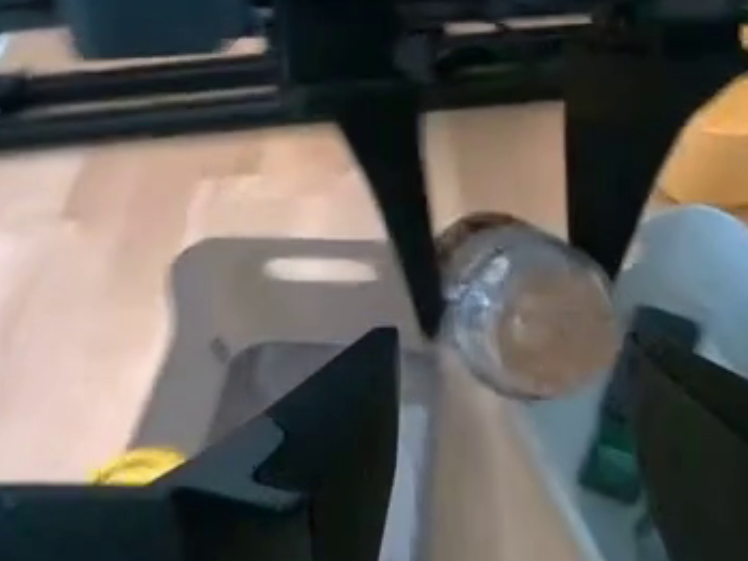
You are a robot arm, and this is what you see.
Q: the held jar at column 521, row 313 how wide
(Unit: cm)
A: 3.9 centimeters.
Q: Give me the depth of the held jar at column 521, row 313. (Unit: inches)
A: 6.2 inches.
